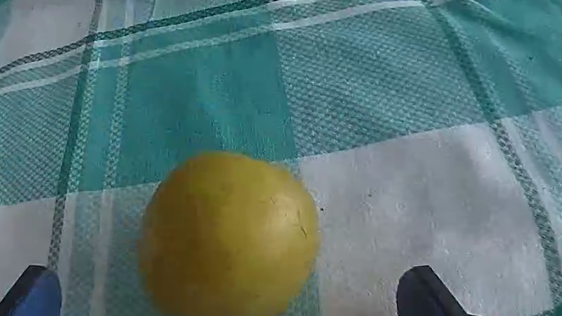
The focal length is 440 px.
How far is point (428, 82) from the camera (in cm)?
16.0
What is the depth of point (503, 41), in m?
0.161
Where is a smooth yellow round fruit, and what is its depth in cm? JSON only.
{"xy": [229, 228], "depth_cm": 10.0}
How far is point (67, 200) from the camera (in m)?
0.169
